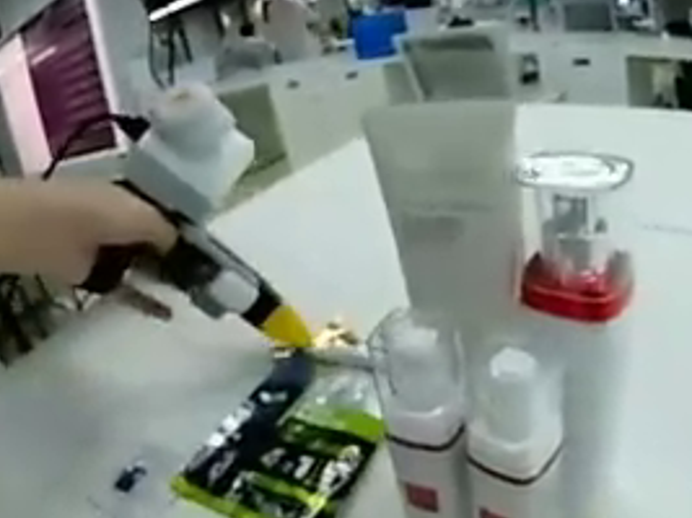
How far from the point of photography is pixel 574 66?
2.149 metres

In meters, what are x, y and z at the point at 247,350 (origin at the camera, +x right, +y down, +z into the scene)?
(-0.080, 0.074, 0.438)

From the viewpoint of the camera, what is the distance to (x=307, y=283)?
524 millimetres

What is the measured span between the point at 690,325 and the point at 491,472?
26.6 cm

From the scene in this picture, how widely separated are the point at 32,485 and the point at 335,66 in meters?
2.858

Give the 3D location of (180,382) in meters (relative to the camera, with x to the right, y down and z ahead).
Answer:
(-0.135, 0.096, 0.422)

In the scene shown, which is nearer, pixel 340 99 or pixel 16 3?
pixel 340 99

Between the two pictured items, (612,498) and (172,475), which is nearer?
(612,498)

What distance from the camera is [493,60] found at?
194.7 centimetres

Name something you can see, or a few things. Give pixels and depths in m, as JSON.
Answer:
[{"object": "white tube", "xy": [449, 221], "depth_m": 0.204}, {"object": "red collar", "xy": [576, 293], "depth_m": 0.173}]

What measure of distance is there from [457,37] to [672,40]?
1446 mm

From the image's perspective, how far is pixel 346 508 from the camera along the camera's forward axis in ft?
0.872

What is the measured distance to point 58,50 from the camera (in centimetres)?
58.5

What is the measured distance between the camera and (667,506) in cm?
21.7

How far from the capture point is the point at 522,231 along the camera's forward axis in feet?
0.642

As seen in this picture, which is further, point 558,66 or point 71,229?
point 558,66

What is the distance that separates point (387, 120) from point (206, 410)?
26.3 cm

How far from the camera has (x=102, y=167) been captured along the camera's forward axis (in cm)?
61.3
